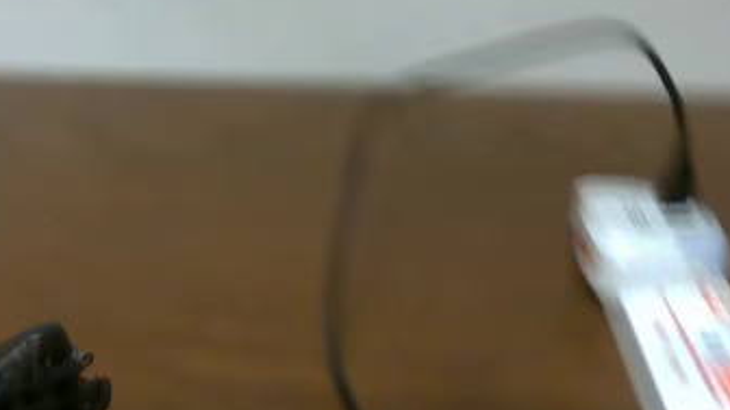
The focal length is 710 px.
**Q: how far are the fingertips from the white adapter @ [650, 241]?**
27.3 centimeters.

